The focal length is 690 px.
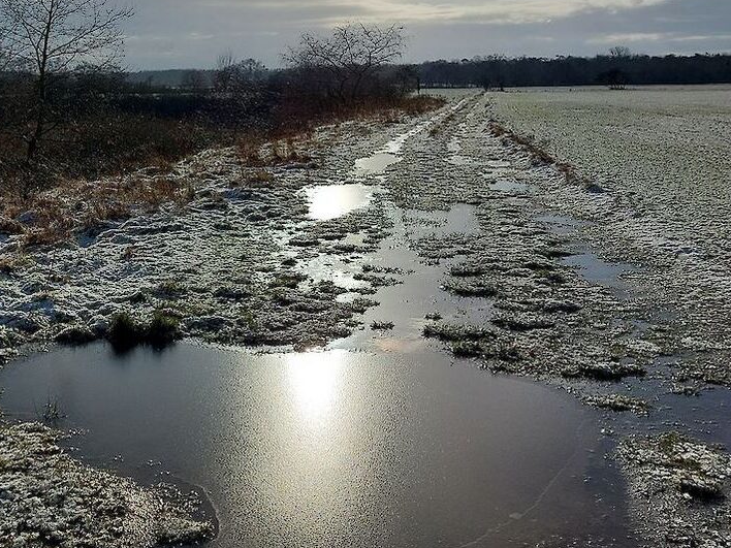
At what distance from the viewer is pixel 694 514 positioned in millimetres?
4377

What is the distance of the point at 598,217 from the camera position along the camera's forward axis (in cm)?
1328

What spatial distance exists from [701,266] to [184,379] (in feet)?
23.3

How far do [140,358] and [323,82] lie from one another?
158 feet

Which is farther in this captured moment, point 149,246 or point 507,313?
point 149,246

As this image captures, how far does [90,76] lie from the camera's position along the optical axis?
17960 mm

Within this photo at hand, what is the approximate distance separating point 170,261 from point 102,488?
219 inches

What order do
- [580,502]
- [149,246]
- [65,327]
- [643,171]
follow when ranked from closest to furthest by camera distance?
[580,502]
[65,327]
[149,246]
[643,171]

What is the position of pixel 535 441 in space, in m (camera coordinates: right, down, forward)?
(1.29, 1.27, 5.31)

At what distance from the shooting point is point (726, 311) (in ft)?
25.7

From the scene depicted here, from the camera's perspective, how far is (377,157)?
76.5 feet

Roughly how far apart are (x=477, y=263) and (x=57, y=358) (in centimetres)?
589

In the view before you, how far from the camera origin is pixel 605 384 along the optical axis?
248 inches

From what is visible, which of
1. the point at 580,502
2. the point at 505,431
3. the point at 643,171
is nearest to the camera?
the point at 580,502

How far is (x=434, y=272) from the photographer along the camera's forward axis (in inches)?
382

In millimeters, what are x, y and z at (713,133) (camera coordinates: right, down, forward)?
(15328, -6197, 30893)

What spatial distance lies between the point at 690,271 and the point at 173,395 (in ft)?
22.9

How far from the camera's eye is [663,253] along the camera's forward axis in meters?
10.4

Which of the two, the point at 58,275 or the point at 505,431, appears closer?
the point at 505,431

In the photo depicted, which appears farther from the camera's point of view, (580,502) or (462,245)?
(462,245)

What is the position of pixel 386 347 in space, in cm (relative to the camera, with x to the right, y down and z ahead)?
(22, 76, 711)

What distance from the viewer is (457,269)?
386 inches

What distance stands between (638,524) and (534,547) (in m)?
0.71
